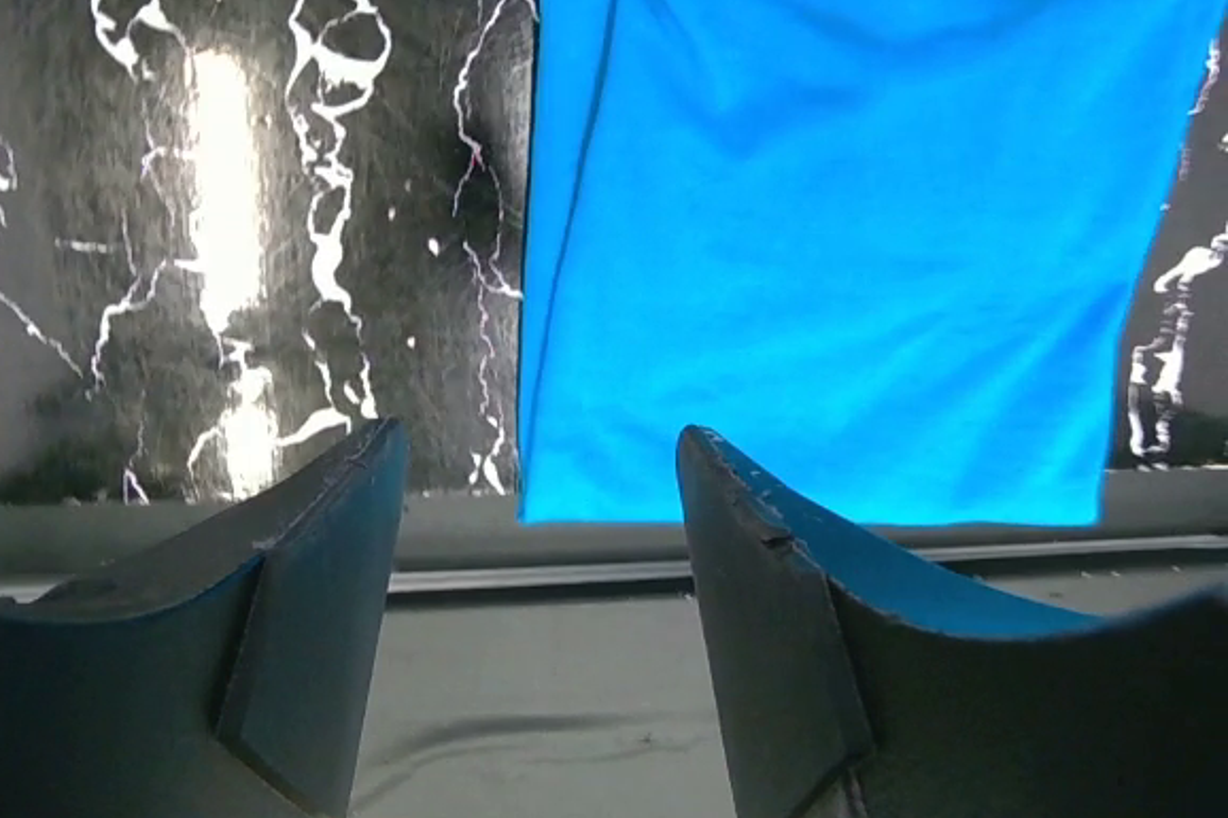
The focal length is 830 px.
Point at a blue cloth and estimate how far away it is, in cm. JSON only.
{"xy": [872, 75], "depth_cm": 22.9}
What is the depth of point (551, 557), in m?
0.282
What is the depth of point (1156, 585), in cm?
32.0
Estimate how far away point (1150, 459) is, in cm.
30.2
